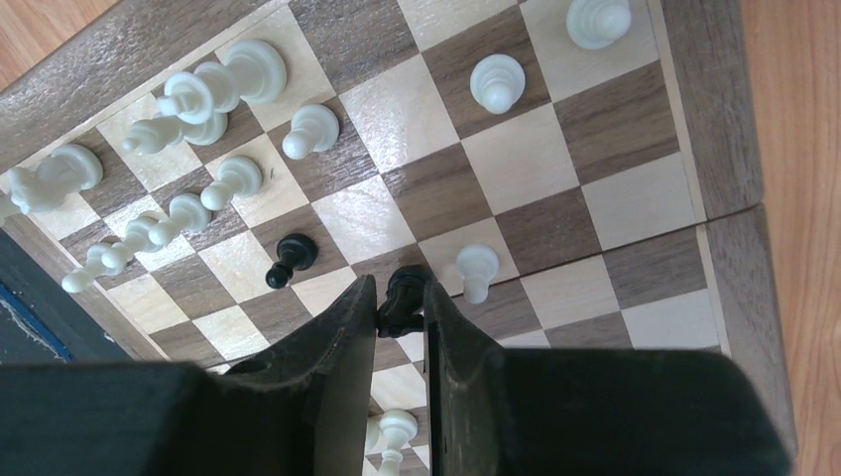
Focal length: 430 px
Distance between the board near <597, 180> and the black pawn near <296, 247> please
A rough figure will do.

112 mm

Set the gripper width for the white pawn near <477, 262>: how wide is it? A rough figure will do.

14 mm

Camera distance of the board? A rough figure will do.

140 mm

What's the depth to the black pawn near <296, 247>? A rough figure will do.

165 mm

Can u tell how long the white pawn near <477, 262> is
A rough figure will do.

20 mm

